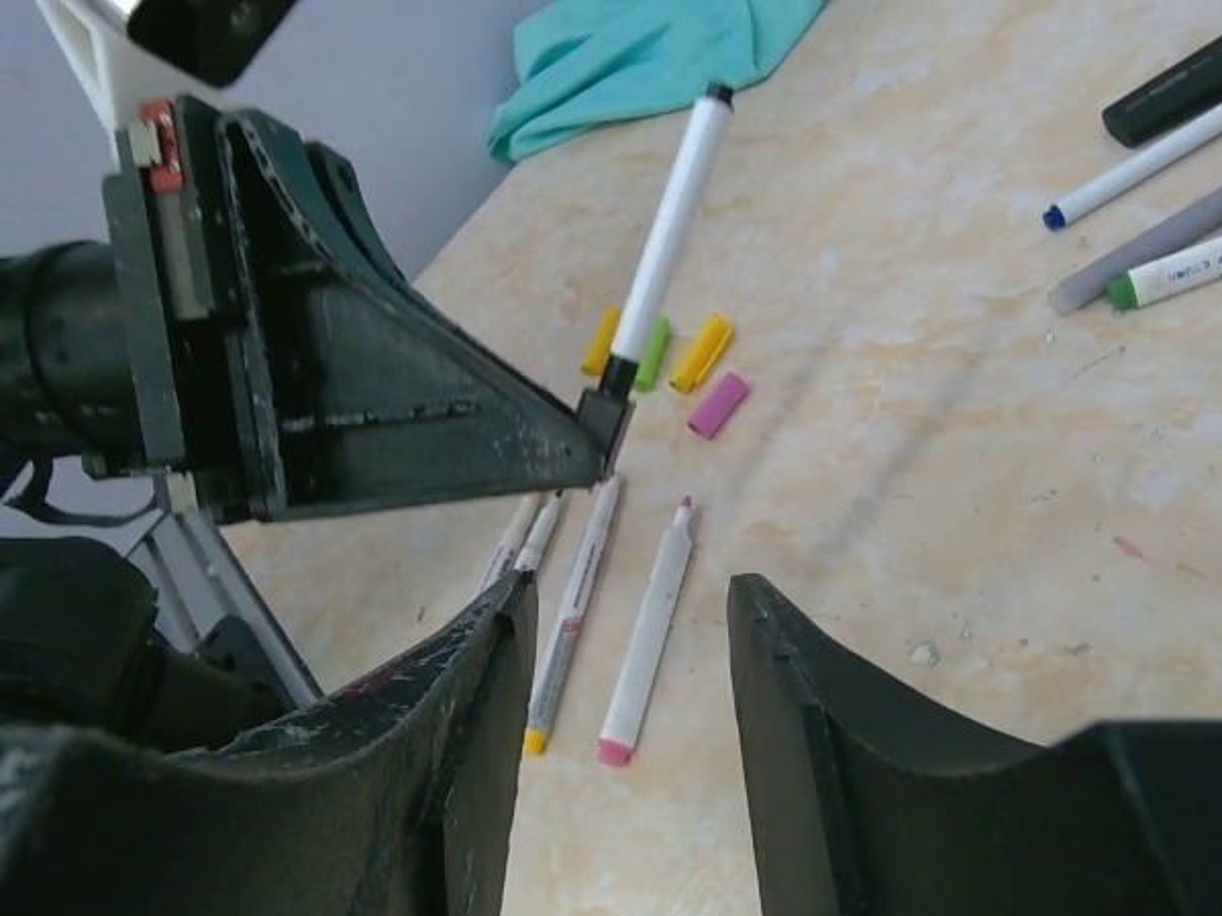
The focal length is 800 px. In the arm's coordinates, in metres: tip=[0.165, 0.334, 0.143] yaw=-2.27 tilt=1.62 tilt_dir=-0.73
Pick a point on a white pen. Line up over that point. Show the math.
White pen: at (637, 678)
Spot straight below the gripper: (865, 828)
Offset right in the picture ~ -0.070 m
Offset up in the picture ~ 0.065 m
Picture right, in the arm's axes = (cos(yaw), sin(yaw)) = (cos(-2.27), sin(-2.27)) = (-0.644, -0.765)
Picture up, in the arm's axes = (-sin(yaw), cos(yaw)) = (0.765, -0.644)
Move = offset right * picture right + offset up * picture up = -0.070 * (-0.644, -0.765) + 0.065 * (0.765, -0.644) = (0.095, 0.012) m
New position = tip + move = (0.165, 0.334) + (0.095, 0.012) = (0.260, 0.346) m
Length of the move = sqrt(0.095**2 + 0.012**2) = 0.096 m
Already lined up (within 0.02 m)? 0.096 >= 0.02, so no
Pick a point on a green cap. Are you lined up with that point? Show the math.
Green cap: at (1123, 294)
Spot straight below the gripper: (865, 828)
Offset right in the picture ~ 0.130 m
Offset up in the picture ~ 0.151 m
Picture right, in the arm's axes = (cos(yaw), sin(yaw)) = (cos(-2.27), sin(-2.27)) = (-0.644, -0.765)
Picture up, in the arm's axes = (-sin(yaw), cos(yaw)) = (0.765, -0.644)
Move = offset right * picture right + offset up * picture up = 0.130 * (-0.644, -0.765) + 0.151 * (0.765, -0.644) = (0.032, -0.197) m
New position = tip + move = (0.165, 0.334) + (0.032, -0.197) = (0.197, 0.137) m
Length of the move = sqrt(0.032**2 + (-0.197)**2) = 0.200 m
Lined up (within 0.02 m)? 0.200 >= 0.02, so no
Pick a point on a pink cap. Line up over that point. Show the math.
Pink cap: at (719, 406)
Spot straight below the gripper: (865, 828)
Offset right in the picture ~ -0.025 m
Offset up in the picture ~ 0.182 m
Picture right, in the arm's axes = (cos(yaw), sin(yaw)) = (cos(-2.27), sin(-2.27)) = (-0.644, -0.765)
Picture up, in the arm's axes = (-sin(yaw), cos(yaw)) = (0.765, -0.644)
Move = offset right * picture right + offset up * picture up = -0.025 * (-0.644, -0.765) + 0.182 * (0.765, -0.644) = (0.155, -0.098) m
New position = tip + move = (0.165, 0.334) + (0.155, -0.098) = (0.320, 0.236) m
Length of the move = sqrt(0.155**2 + (-0.098)**2) = 0.183 m
Already lined up (within 0.02 m)? 0.183 >= 0.02, so no
